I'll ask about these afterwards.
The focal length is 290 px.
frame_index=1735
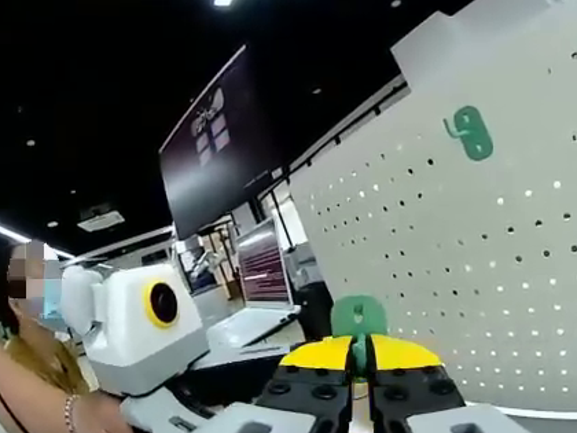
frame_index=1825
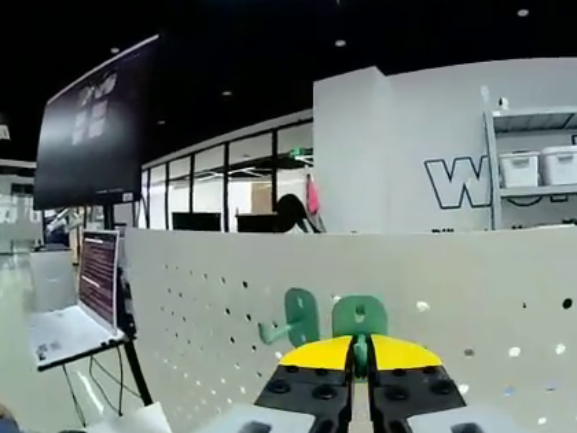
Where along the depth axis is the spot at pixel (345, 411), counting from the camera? About 2.4 in.
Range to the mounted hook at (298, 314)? About 7.3 in.
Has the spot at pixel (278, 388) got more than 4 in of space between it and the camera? No.
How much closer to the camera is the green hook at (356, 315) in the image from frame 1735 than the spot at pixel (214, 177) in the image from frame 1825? 180.5 in.
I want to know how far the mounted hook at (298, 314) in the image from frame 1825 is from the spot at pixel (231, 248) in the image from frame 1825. About 2.9 in.
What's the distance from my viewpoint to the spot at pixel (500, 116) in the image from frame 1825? About 59.4 in.
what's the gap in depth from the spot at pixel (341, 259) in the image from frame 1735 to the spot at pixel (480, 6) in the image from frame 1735 About 51.9 in.
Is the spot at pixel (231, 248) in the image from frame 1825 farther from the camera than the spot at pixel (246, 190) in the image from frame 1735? No.
